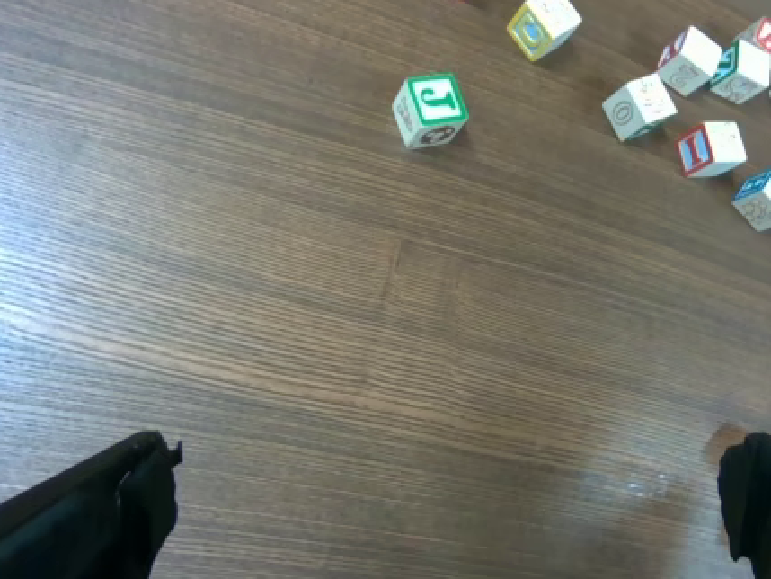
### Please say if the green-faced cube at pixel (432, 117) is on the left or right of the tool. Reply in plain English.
With respect to the fingers, the green-faced cube at pixel (432, 117) is located on the left.

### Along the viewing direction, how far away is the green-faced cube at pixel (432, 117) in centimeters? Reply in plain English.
The green-faced cube at pixel (432, 117) has a depth from the camera of 31.7 cm.

